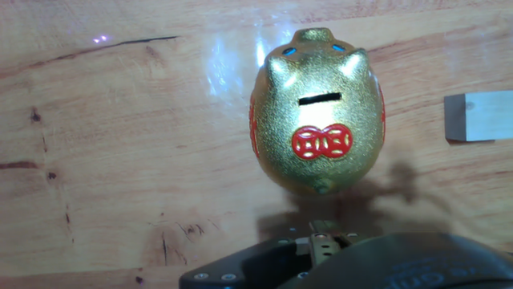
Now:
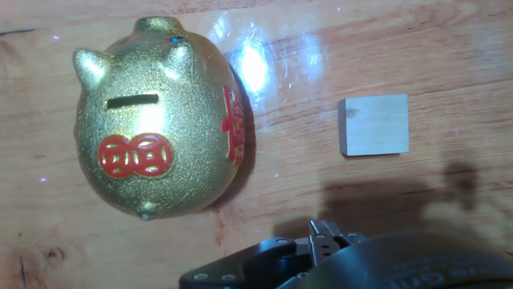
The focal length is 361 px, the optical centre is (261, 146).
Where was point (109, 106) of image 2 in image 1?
[300, 103]
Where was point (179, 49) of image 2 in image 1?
[356, 56]
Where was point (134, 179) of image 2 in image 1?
[320, 160]
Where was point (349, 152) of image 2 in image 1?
[467, 139]
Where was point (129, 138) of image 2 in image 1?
[320, 128]
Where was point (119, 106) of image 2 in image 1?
[309, 103]
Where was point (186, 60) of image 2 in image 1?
[362, 65]
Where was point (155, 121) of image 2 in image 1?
[340, 114]
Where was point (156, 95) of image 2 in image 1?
[339, 94]
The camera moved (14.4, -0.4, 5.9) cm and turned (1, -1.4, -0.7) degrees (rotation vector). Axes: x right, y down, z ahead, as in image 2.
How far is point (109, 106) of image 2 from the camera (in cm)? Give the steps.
In image 1: (300, 103)
Lens distortion: small
Without the rotation = (300, 103) rotated by (-1, 1.4, 0.7) degrees = (309, 110)
Shift in x = 309 - 109 = 200 px
Pixels from centre = 309 - 261 = 48 px
Depth = (focal length * move right - pixels from centre * move ahead) / shift = (361 * 14.4 - 48 * 5.9) / 200 = (5198.4 - 283.2) / 200 = 4915.2 / 200 = 24.6 cm
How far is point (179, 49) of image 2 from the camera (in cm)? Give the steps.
In image 1: (356, 56)
Lens distortion: small
Without the rotation = (356, 56) rotated by (-1, 1.4, 0.7) degrees = (366, 63)
Shift in x = 366 - 179 = 187 px
Pixels from centre = 366 - 261 = 105 px
Depth = (focal length * move right - pixels from centre * move ahead) / shift = (361 * 14.4 - 105 * 5.9) / 187 = (5198.4 - 619.5) / 187 = 4578.9 / 187 = 24.5 cm
